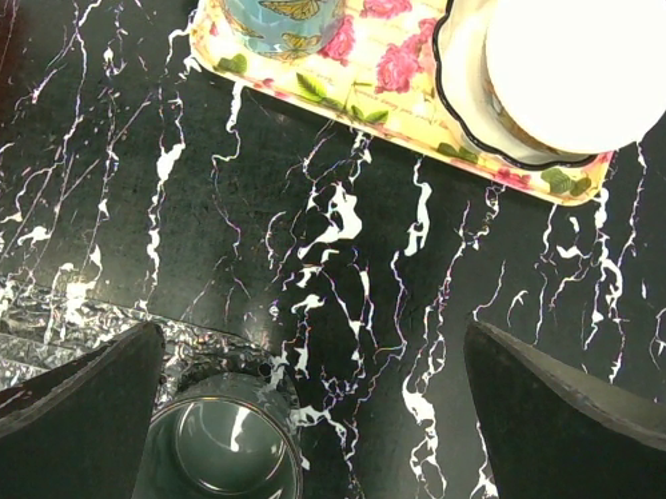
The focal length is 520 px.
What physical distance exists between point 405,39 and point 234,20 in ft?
0.393

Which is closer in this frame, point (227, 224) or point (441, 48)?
point (441, 48)

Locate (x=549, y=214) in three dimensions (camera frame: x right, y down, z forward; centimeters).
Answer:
(15.3, -2.5, 37.4)

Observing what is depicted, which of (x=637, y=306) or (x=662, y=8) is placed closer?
(x=662, y=8)

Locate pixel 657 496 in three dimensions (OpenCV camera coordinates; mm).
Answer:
(41, 32, 66)

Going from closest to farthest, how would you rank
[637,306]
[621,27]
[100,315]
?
[621,27] → [100,315] → [637,306]

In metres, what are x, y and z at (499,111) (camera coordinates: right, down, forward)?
(0.096, -0.080, 0.306)

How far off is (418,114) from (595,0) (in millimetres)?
121

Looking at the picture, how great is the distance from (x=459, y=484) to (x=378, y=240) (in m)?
0.178

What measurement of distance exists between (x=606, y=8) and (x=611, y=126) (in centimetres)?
6.7

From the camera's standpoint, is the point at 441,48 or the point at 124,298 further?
the point at 124,298

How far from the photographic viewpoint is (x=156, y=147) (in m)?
0.357

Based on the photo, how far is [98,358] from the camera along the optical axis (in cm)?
11.2

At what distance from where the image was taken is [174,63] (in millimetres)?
362

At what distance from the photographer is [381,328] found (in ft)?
1.180

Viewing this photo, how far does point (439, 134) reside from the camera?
1.205ft

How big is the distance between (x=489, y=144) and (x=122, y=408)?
0.272 metres

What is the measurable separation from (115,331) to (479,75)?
0.285 metres

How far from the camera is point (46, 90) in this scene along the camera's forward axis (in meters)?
0.354

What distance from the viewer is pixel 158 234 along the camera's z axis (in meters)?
0.353

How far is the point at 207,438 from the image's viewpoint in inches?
13.17

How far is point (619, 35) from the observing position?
0.993 ft

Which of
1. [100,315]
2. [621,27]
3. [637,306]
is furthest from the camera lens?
[637,306]
